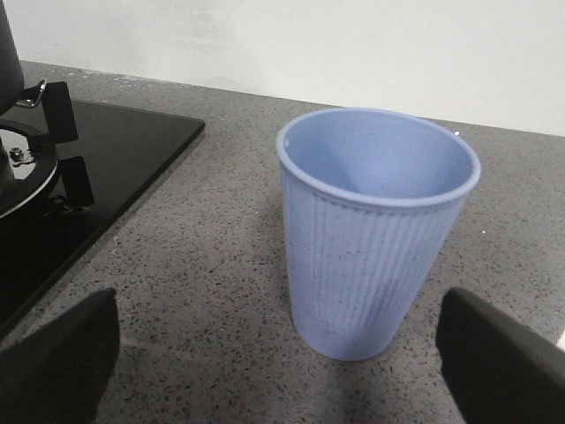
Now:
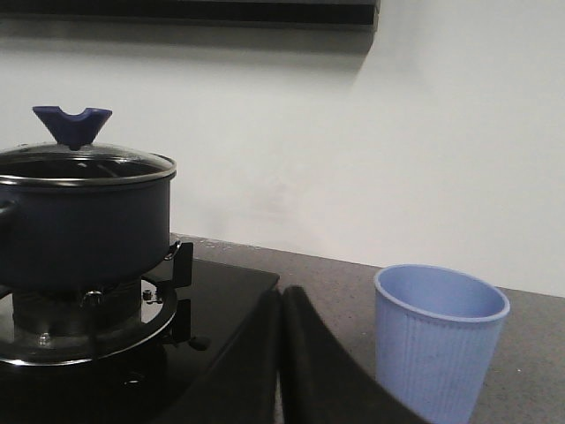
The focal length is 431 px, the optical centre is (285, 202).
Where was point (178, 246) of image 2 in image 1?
[42, 87]
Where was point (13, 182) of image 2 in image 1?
out of view
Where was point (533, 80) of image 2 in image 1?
out of view
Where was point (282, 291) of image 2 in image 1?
[206, 142]
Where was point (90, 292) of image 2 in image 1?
out of view
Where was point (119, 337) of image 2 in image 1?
out of view
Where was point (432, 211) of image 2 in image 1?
[404, 29]
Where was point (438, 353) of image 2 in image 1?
[359, 249]
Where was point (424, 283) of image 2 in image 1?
[362, 135]
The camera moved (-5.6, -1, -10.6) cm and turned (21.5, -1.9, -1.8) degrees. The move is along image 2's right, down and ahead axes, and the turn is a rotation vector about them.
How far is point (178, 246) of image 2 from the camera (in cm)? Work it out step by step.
In image 1: (42, 87)
Lens distortion: small
Corrected for the turn = (42, 87) rotated by (-21.5, 1.9, 1.8) degrees = (69, 245)
Parallax in x = 69 - 178 = -109 px
Pixels from centre = 69 - 285 = -216 px
Depth = (focal length * move right - pixels from centre * move ahead) / parallax = (431 * (-5.6) - (-216) * (-10.6)) / (-109) = (-2413.6 - 2289.6) / (-109) = -4703.2 / (-109) = 43.1 cm
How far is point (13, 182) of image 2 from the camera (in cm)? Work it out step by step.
In image 1: out of view, so can't triangulate
Depth by eye: about 29.5 cm
